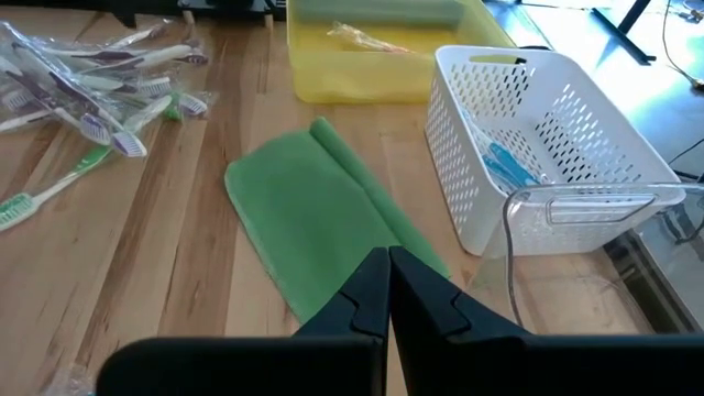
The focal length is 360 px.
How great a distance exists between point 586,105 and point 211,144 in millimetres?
356

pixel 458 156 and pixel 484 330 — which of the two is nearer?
pixel 484 330

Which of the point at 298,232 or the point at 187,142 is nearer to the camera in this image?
the point at 298,232

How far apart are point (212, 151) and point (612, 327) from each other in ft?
1.203

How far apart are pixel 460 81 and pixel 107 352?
36.9 centimetres

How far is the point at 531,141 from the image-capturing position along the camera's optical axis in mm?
392

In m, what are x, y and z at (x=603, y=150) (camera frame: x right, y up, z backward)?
(0.215, 0.041, -0.311)

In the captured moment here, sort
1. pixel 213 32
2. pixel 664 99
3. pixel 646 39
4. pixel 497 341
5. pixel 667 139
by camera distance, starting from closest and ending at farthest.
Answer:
pixel 497 341, pixel 213 32, pixel 667 139, pixel 664 99, pixel 646 39

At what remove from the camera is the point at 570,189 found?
0.699ft

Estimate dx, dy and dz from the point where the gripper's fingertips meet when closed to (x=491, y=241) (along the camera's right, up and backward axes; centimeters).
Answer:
(9.0, -1.5, -16.1)

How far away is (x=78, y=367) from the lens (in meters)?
0.213

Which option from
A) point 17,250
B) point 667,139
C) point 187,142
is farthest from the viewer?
point 667,139

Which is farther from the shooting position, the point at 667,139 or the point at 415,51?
the point at 667,139

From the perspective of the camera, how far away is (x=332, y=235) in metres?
0.283

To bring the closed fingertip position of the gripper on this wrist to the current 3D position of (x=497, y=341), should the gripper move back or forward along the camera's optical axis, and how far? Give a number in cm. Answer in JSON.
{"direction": "back", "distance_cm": 6.9}

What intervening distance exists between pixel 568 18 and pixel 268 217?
326.0cm

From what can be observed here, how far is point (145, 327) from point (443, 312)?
238mm

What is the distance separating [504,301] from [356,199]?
0.460ft

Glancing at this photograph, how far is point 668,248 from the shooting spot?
297 mm

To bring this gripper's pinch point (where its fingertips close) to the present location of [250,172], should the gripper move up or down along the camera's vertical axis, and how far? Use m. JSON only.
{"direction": "up", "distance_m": 0.041}

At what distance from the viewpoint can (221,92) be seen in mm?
391

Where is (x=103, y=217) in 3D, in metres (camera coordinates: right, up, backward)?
(-0.203, -0.016, -0.280)

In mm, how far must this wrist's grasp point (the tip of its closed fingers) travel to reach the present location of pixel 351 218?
183

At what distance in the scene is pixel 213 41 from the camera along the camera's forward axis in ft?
1.492

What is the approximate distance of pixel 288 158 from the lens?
330 mm

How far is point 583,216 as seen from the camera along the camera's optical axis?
23.5 cm

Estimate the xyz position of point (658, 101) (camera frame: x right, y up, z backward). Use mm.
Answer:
(1772, 565, -2086)
